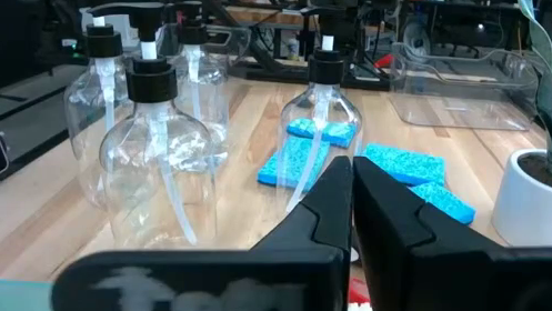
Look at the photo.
Ignore everything else; how wide is the black pump cap near x=152, y=88?
2.8cm
distance from camera to the black pump cap near x=152, y=88?
22.1cm
